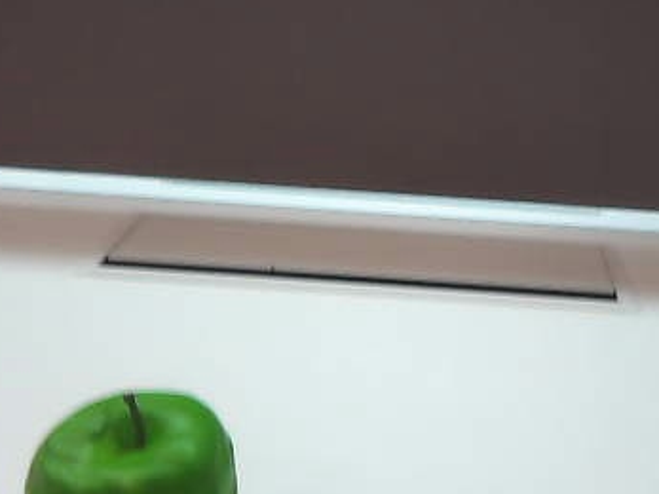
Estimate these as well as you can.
Point [173, 111] has a depth from the camera of 0.711 metres.
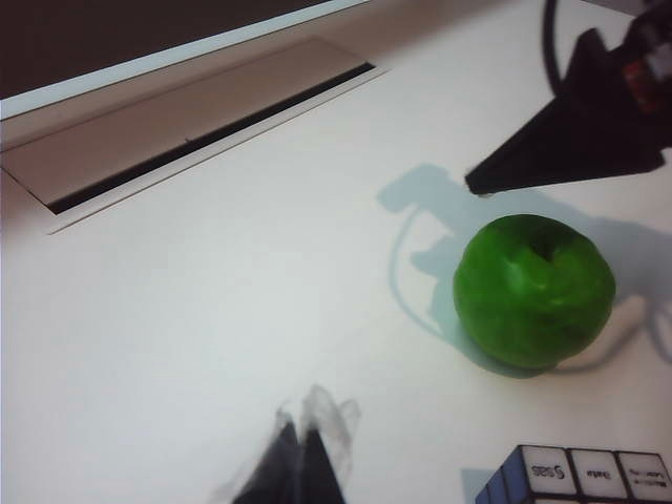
The apple at [534, 291] has a depth from the camera of 0.226 metres.
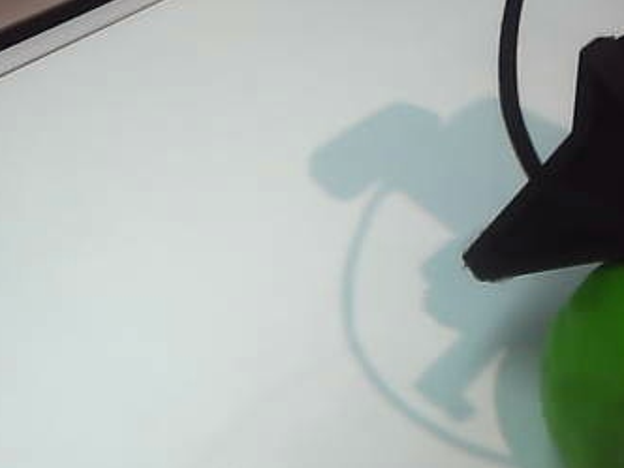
Point [576, 170] has a depth from the camera of 0.240 metres.
